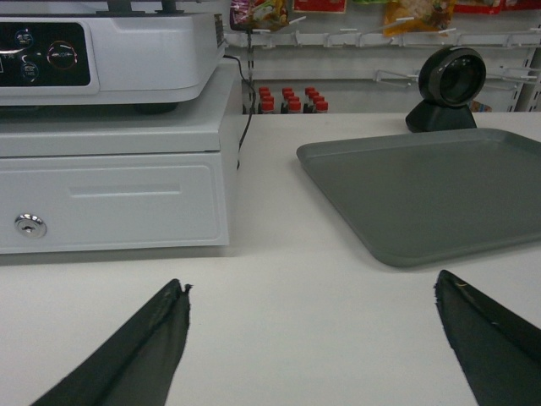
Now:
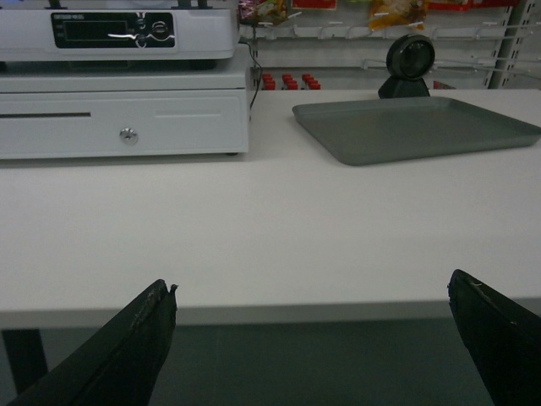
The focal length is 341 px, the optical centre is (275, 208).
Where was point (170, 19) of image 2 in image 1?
[80, 34]
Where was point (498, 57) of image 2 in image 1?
[531, 68]
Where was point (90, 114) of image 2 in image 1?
out of view
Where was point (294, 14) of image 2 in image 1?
[297, 19]
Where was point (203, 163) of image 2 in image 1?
[157, 262]
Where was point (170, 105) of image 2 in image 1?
[93, 179]
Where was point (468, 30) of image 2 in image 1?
[498, 36]
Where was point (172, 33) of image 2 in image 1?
[86, 59]
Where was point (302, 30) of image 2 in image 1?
[305, 36]
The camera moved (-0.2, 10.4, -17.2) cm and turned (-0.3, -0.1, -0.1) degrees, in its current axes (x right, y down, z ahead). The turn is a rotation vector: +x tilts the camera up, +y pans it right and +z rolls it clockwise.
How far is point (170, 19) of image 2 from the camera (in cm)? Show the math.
In image 1: (80, 34)
Lens distortion: small
Corrected for the turn = (80, 34) rotated by (0.3, 0.1, 0.1) degrees = (81, 32)
Parallax in x = 81 - 170 = -89 px
Pixels from centre = 81 - 275 = -194 px
Depth = (focal length * move right - pixels from centre * move ahead) / parallax = (341 * (-0.2) - (-194) * (-17.2)) / (-89) = (-68.2 - 3336.8) / (-89) = -3405 / (-89) = 38.3 cm
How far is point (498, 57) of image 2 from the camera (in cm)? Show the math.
In image 1: (531, 68)
Lens distortion: small
Corrected for the turn = (531, 68) rotated by (0.3, 0.1, 0.1) degrees = (533, 66)
Parallax in x = 533 - 498 = 35 px
Pixels from centre = 533 - 275 = 258 px
Depth = (focal length * move right - pixels from centre * move ahead) / parallax = (341 * (-0.2) - 258 * (-17.2)) / 35 = (-68.2 - (-4437.6)) / 35 = 4369.4 / 35 = 124.8 cm
